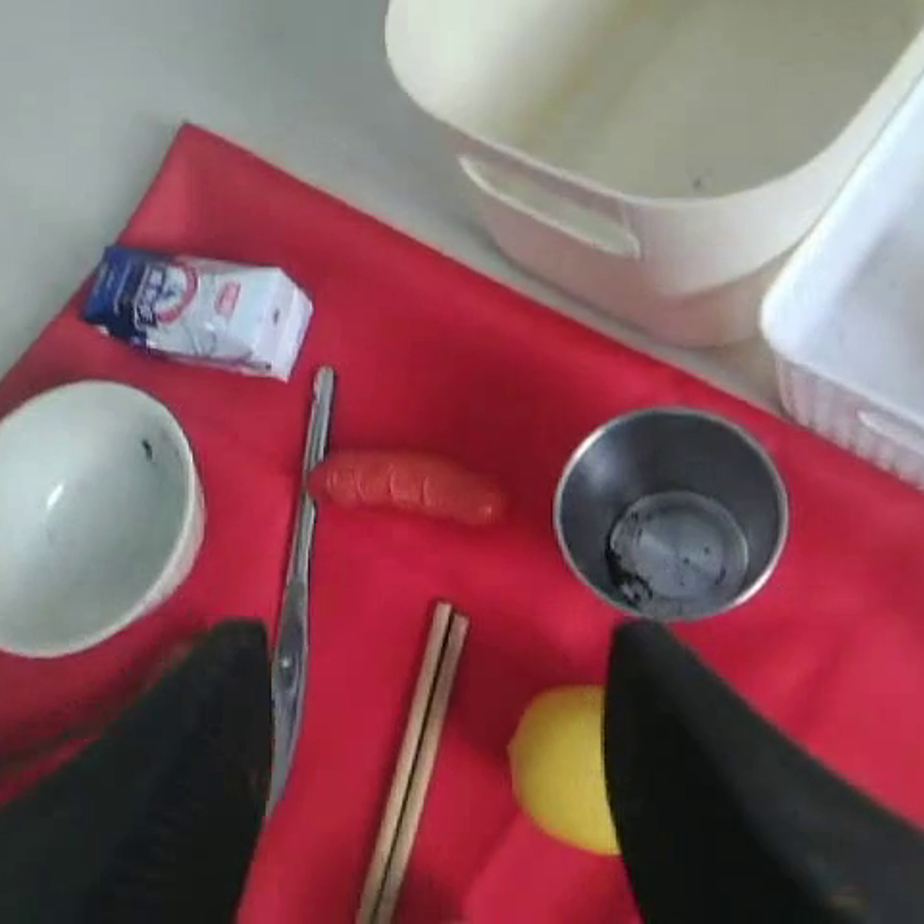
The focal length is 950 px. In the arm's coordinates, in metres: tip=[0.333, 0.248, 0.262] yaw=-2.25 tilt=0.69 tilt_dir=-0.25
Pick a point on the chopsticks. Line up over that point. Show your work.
Chopsticks: at (412, 761)
Spot straight below the gripper: (648, 684)
Gap right in the image ≈ -0.097 m
Gap up in the image ≈ -0.032 m
Image right, in the arm's axes = (cos(yaw), sin(yaw)) = (cos(-2.25), sin(-2.25)) = (-0.628, -0.778)
Image up, in the arm's axes = (-sin(yaw), cos(yaw)) = (0.778, -0.628)
Move = gap right × image right + gap up × image up = -0.097 × (-0.628, -0.778) + (-0.032) × (0.778, -0.628) = (0.036, 0.096) m
Target = tip + move = (0.333, 0.248) + (0.036, 0.096) = (0.369, 0.344) m
Distance to move = √(0.036² + 0.096²) = 0.103 m
Lined up before the move (within 0.02 m)? 0.103 ≥ 0.02, so no
